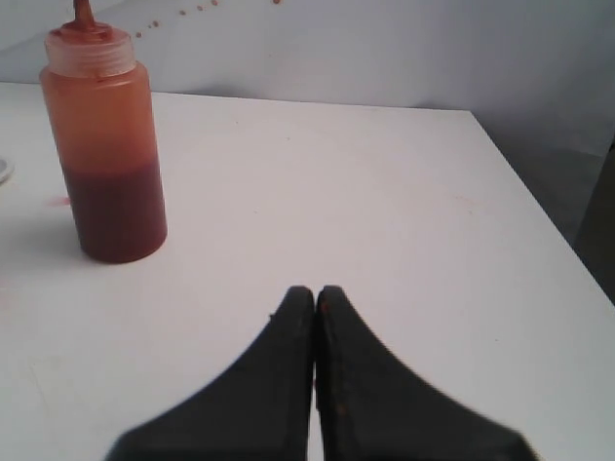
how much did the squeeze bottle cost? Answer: Can't tell from a photo.
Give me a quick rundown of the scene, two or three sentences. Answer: A squeeze bottle partly filled with dark red liquid stands on a white tabletop at the left. Dark gripper fingers reach in from the bottom of the frame, and most of the table is clear. There are faint pinkish marks on the surface and part of a pale object at the left edge.
Please identify which of the spot at pixel (x=194, y=50) and the bottle at (x=104, y=143) is nearest the camera. Answer: The bottle at (x=104, y=143).
In three-dimensional space, how far apart are the bottle at (x=104, y=143) and the spot at pixel (x=514, y=101)? [inches] Roughly is fine. Spell it out. Answer: Twenty-three inches.
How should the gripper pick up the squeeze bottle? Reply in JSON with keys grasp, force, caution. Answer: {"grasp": "around the body, from the side", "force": "gentle", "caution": "keep it upright and don't squeeze, liquid could come out of the nozzle"}
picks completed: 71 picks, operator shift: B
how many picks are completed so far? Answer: 71 picks
